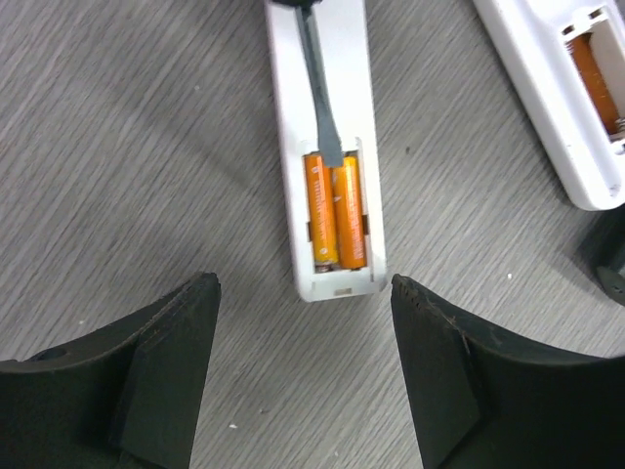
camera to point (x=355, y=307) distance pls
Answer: It's 17.1 centimeters away.
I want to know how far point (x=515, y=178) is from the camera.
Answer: Roughly 17.5 centimeters from the viewpoint.
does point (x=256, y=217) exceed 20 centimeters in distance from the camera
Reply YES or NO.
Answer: NO.
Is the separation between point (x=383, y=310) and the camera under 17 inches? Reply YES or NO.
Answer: YES.
